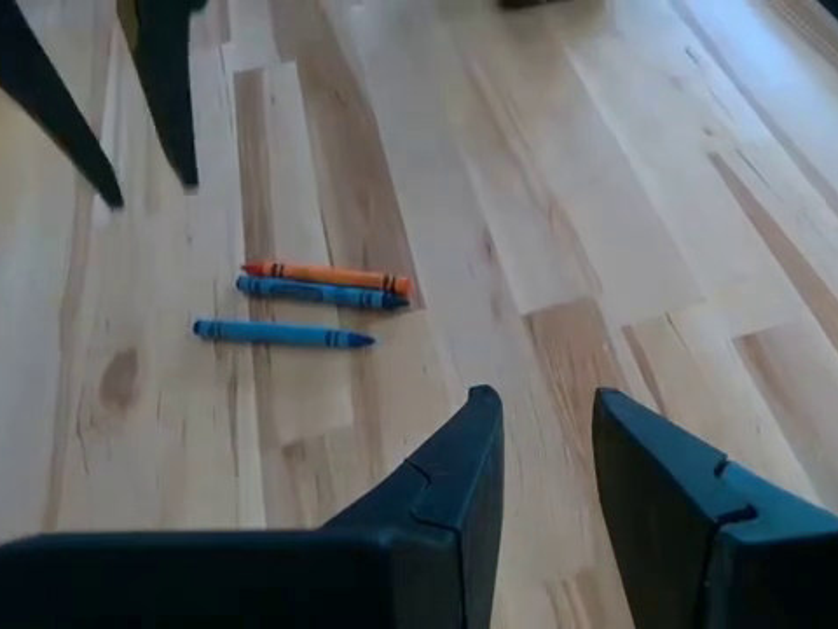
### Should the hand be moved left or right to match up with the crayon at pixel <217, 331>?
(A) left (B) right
A

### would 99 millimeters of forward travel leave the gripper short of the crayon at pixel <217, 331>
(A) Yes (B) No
A

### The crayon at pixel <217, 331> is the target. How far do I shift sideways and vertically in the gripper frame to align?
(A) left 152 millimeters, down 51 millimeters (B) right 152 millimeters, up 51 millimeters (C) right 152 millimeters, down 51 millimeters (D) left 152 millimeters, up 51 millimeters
A

